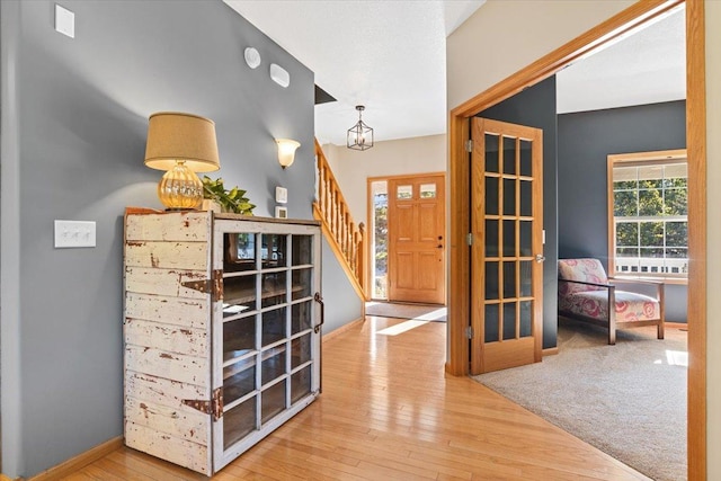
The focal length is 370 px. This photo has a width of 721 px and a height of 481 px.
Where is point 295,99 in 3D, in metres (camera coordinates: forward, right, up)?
(3.61, -0.63, 1.37)

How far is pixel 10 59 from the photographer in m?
1.59

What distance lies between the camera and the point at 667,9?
150cm

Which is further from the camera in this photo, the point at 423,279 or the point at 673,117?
the point at 423,279

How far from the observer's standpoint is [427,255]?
6.24 m

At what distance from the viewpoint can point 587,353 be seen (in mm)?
3541

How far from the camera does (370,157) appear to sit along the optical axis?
6645mm

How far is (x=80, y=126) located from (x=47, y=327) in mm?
957

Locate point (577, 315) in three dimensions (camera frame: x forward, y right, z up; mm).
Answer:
(4152, 2431, -846)

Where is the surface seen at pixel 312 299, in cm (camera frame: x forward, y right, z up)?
(248, -32, -39)

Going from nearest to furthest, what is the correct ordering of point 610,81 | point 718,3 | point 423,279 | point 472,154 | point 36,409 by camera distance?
point 718,3, point 36,409, point 472,154, point 610,81, point 423,279

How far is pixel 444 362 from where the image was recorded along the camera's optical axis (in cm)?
326

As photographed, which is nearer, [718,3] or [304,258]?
[718,3]

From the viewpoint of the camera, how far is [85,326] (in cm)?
181

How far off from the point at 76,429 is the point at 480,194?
2.92 m

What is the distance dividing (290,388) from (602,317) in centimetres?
338

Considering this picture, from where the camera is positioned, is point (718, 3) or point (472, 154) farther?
point (472, 154)

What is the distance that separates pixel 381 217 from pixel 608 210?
11.1ft

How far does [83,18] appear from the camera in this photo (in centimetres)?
182

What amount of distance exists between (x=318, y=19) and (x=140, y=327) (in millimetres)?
2516

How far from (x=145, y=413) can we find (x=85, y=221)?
100 cm

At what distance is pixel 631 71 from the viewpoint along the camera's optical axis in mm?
3770

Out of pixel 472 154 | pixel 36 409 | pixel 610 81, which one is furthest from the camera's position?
pixel 610 81
